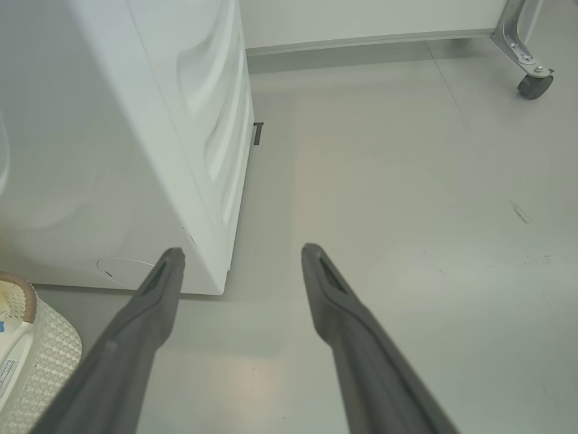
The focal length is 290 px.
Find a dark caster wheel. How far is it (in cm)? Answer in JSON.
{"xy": [532, 86], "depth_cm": 59.0}
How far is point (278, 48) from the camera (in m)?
0.691
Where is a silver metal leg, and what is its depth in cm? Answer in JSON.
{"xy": [513, 31], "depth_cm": 62.8}
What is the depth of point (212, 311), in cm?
44.0
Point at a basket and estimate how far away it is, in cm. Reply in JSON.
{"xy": [32, 305], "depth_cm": 33.1}
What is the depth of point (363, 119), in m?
0.640
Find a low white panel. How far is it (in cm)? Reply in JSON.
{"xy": [371, 18], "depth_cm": 63.6}
